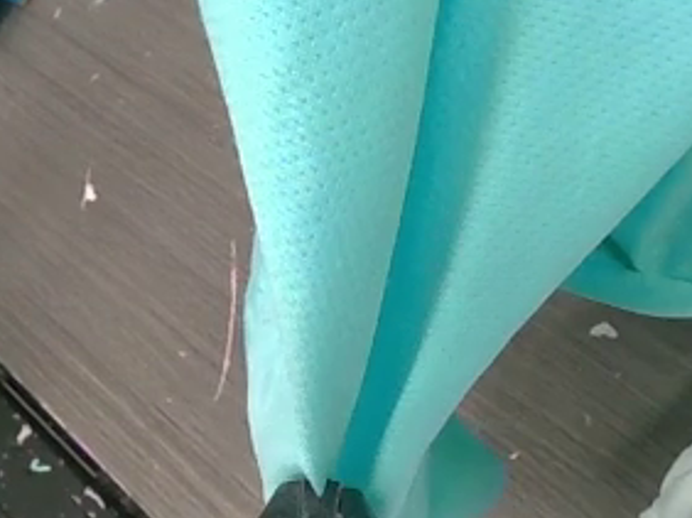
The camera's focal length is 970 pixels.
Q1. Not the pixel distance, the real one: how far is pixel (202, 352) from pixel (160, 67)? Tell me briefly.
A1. Somewhere around 0.164 meters.

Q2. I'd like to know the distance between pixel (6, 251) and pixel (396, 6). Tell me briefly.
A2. Just about 0.457 meters.

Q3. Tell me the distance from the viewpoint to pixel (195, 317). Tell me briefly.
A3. Its depth is about 0.470 meters.

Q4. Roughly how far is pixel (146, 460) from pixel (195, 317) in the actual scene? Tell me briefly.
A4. Looks like 0.073 meters.

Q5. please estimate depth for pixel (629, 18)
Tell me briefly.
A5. 0.128 meters, roughly.

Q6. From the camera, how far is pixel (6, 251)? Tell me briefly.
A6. Its depth is about 0.530 meters.

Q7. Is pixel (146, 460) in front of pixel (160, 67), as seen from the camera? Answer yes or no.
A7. yes

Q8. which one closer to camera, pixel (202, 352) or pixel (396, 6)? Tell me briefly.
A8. It looks like pixel (396, 6) is nearer.

